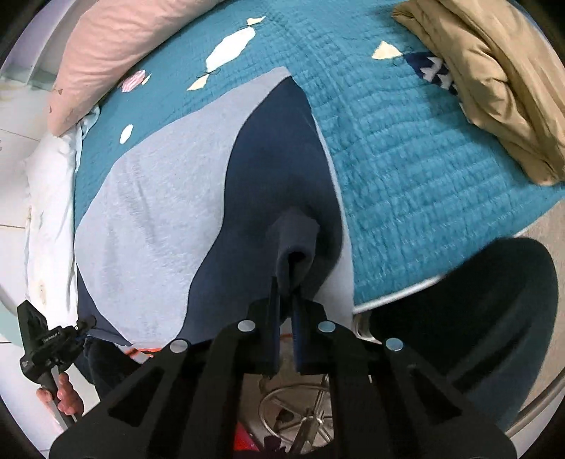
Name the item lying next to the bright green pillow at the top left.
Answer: The pillow is pink; a quilt is beside it.
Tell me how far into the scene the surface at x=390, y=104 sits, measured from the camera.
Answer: 0.150 m
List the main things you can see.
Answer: A quilt on a bed, a pillow, a dark and light grey cloth item, a folded tan cloth, black gripper fingers and part of a hand are in view.
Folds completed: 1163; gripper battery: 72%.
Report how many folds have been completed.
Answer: 1163 folds have been completed.
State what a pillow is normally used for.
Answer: Resting the head while sleeping
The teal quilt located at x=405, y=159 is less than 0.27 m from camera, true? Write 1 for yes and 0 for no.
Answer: 1
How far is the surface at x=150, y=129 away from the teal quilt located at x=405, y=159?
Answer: 0.328 m
